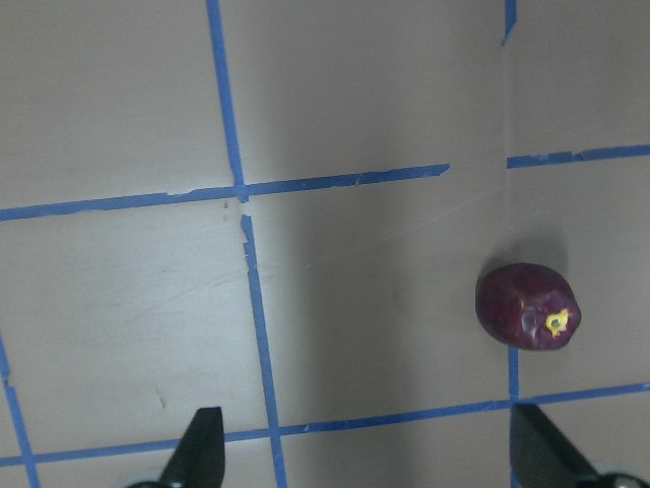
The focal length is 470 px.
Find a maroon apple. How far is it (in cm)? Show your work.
Position in the image: (526, 307)
Opposite edges: (528, 263), (528, 349)
Span in pixels = 349 − 263 = 86 px
Actual span ≈ 7.1 cm
Depth = focal length × actual span ÷ span in pixels = 470 × 7.1 ÷ 86 = 38.8 cm
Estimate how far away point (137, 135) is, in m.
0.398
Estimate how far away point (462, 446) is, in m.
0.481
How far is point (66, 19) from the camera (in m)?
0.375
